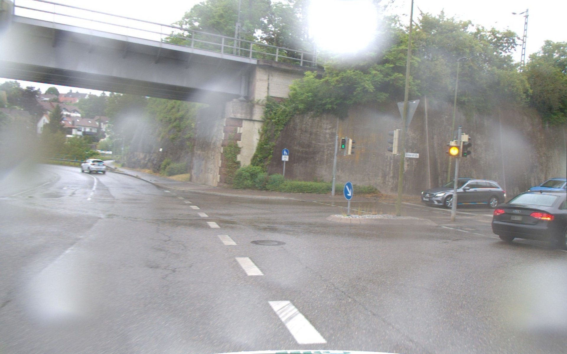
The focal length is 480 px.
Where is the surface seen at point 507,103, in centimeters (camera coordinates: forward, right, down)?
(3180, 1465, -450)

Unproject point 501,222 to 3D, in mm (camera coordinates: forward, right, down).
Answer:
(11801, 5273, 1138)

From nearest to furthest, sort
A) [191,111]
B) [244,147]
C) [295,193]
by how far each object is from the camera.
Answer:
1. [295,193]
2. [244,147]
3. [191,111]

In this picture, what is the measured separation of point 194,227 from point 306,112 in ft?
61.4

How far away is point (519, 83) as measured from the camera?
1217 inches

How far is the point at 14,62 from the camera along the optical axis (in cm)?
2665

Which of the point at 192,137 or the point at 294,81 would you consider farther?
the point at 192,137

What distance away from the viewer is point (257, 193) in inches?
1099

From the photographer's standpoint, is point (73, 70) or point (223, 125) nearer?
point (73, 70)

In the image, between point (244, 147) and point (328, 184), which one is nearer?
point (328, 184)

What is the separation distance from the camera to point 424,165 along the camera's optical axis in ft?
93.7

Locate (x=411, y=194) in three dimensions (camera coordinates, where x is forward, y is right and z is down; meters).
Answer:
(28.40, 7.33, 1.18)

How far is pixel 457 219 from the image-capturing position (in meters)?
17.7

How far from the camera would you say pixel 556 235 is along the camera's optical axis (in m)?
11.4

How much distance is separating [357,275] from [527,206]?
640cm

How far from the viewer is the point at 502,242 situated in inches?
486

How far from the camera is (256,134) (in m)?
31.8

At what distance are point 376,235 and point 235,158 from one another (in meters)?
19.4

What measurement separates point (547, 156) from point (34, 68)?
32.9 metres

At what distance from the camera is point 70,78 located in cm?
3016

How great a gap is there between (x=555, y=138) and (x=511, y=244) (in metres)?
25.1

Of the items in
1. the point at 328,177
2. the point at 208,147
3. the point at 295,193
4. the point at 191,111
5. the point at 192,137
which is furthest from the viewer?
the point at 191,111

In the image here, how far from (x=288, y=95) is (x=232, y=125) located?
446 cm
